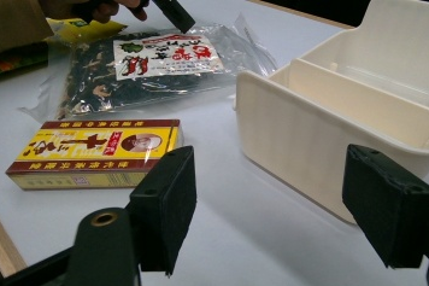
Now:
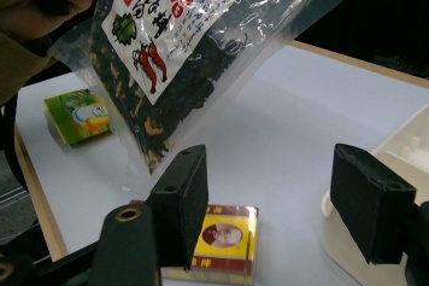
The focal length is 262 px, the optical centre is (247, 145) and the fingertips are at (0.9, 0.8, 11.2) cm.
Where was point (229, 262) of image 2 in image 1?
[146, 162]
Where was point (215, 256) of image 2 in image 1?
[132, 158]
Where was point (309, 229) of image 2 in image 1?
[231, 140]
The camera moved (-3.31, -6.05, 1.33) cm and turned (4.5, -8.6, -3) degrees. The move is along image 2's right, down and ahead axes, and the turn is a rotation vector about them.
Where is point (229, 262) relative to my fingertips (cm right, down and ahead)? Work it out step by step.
Same point in image 1: (146, 162)
Lens distortion: small
Without the rotation = (146, 162) rotated by (-4.5, 8.6, 3) degrees = (187, 177)
Shift in y = 177 - 262 = -85 px
Pixels from centre = 177 - 145 = 32 px
Depth = (focal length * move down - pixels from centre * move ahead) / shift = (262 * (-6.05) - 32 * 1.33) / (-85) = (-1585.1 - 42.56) / (-85) = -1627.66 / (-85) = 19.1 cm
Right of the camera = (x - centre x) * depth / focal length = (229 - 247) * 19.1 / 262 = -1.3 cm
Down from the camera = (y - centre y) * depth / focal length = (262 - 145) * 19.1 / 262 = 8.5 cm
From the fingertips = (right, down, depth) - fingertips = (-1.3, 8.5, 19.1) - (0.9, 0.8, 11.2) = (-2.2, 7.7, 7.9) cm
Between the fingers? no
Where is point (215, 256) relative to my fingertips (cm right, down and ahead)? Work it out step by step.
Same point in image 1: (132, 158)
Lens distortion: small
Without the rotation = (132, 158) rotated by (-4.5, 8.6, 3) degrees = (175, 173)
Shift in y = 173 - 256 = -83 px
Pixels from centre = 173 - 145 = 28 px
Depth = (focal length * move down - pixels from centre * move ahead) / shift = (262 * (-6.05) - 28 * 1.33) / (-83) = (-1585.1 - 37.24) / (-83) = -1622.34 / (-83) = 19.5 cm
Right of the camera = (x - centre x) * depth / focal length = (215 - 247) * 19.5 / 262 = -2.4 cm
Down from the camera = (y - centre y) * depth / focal length = (256 - 145) * 19.5 / 262 = 8.3 cm
From the fingertips = (right, down, depth) - fingertips = (-2.4, 8.3, 19.5) - (0.9, 0.8, 11.2) = (-3.3, 7.5, 8.3) cm
Between the fingers? no
